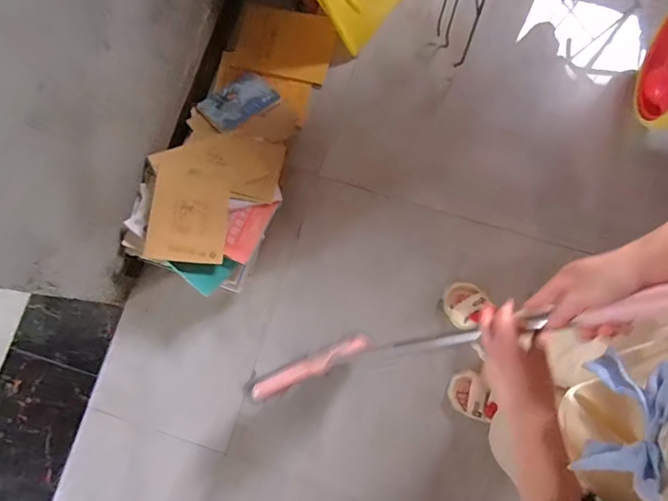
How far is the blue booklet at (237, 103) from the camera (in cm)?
128.3
